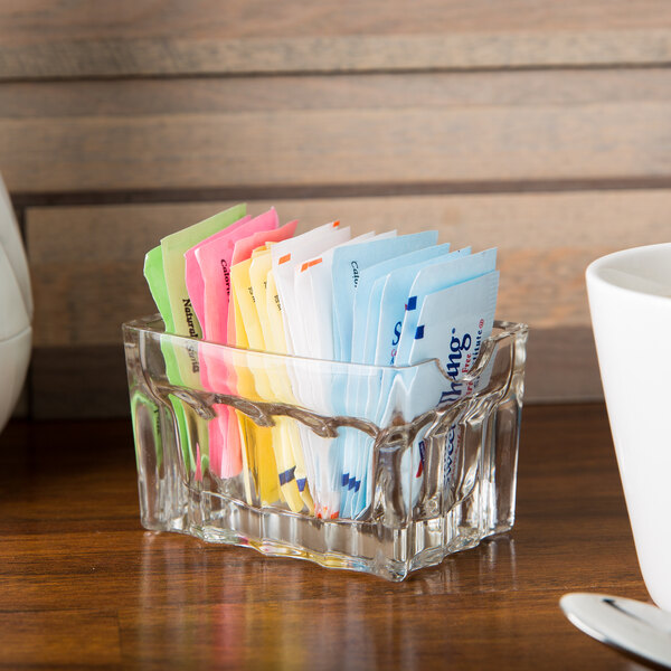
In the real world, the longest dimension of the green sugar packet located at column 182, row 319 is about 6.0 cm.
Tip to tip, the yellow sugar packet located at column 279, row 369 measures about 6.5 cm.
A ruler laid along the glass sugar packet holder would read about 9.6 cm.
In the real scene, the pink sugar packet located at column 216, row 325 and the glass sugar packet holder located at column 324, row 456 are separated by 4.5 cm, point to point.
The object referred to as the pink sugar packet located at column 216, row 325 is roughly 6.2 cm long.
